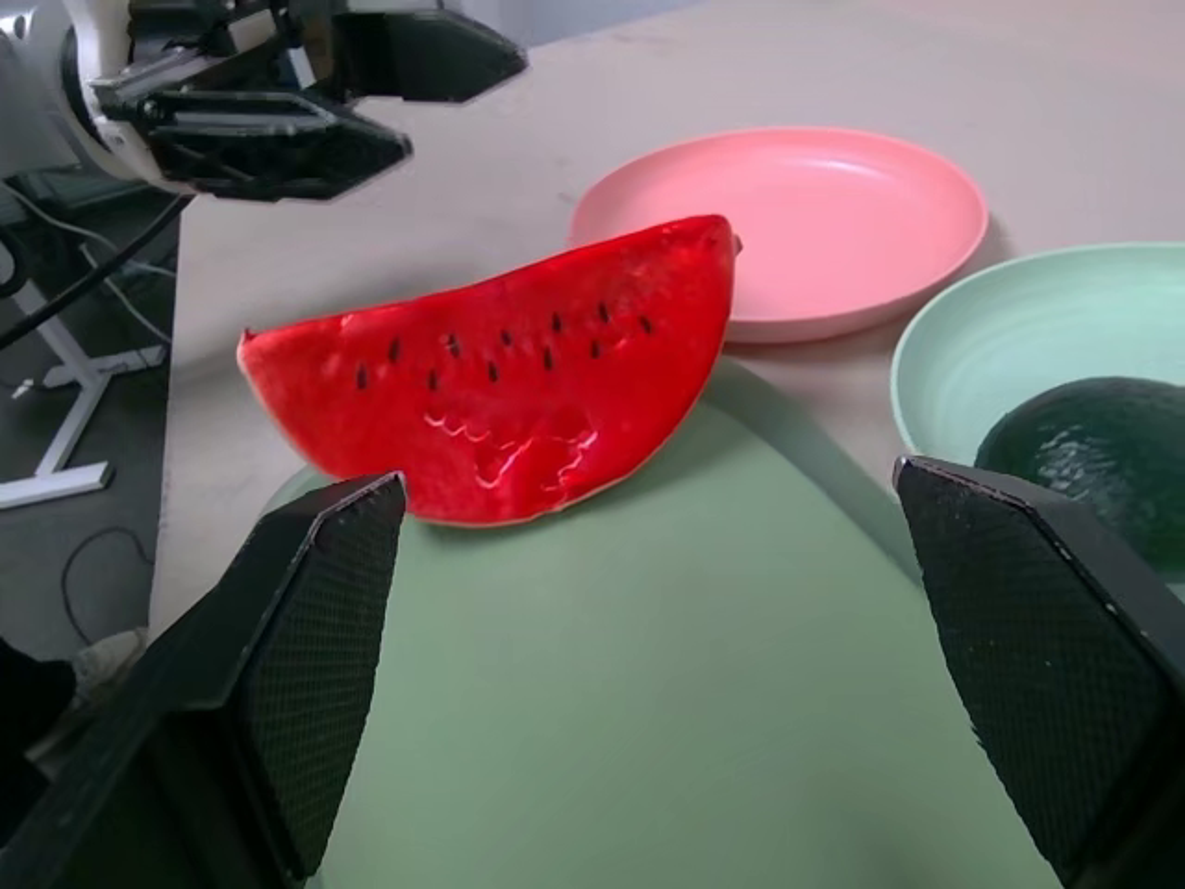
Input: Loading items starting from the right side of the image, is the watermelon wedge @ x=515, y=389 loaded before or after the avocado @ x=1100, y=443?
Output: after
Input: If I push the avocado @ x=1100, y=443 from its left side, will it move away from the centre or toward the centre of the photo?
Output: away from the centre
